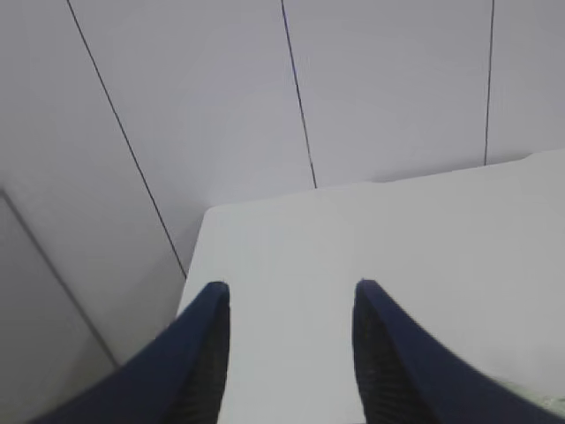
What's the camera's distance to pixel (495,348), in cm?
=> Approximately 59.5 cm.
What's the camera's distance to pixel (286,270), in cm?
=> Approximately 81.4 cm.
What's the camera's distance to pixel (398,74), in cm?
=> Approximately 90.0 cm.
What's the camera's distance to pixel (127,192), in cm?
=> Approximately 105.6 cm.
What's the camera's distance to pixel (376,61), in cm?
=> Approximately 88.6 cm.
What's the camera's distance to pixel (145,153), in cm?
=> Approximately 100.4 cm.
